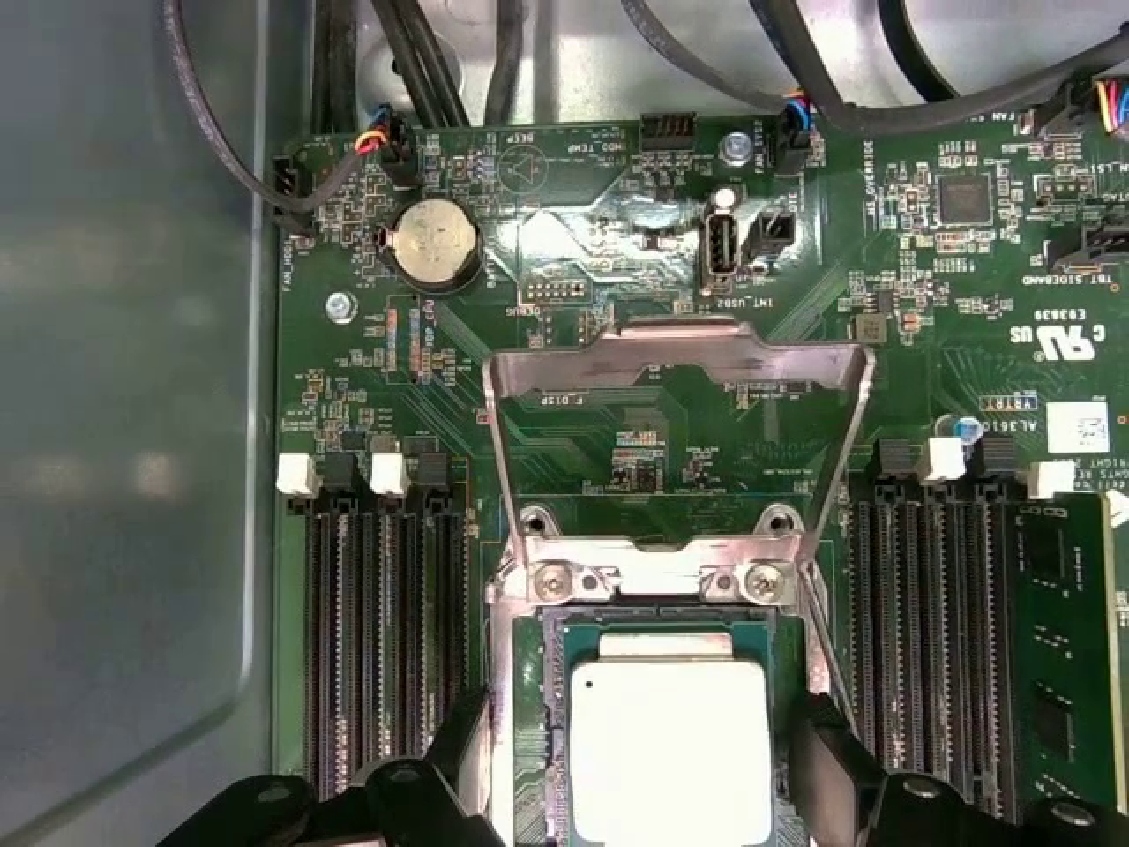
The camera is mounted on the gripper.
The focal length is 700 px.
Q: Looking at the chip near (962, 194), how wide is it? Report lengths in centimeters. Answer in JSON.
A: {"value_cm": 1.1}
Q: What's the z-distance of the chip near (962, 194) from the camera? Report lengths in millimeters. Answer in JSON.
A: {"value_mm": 159}
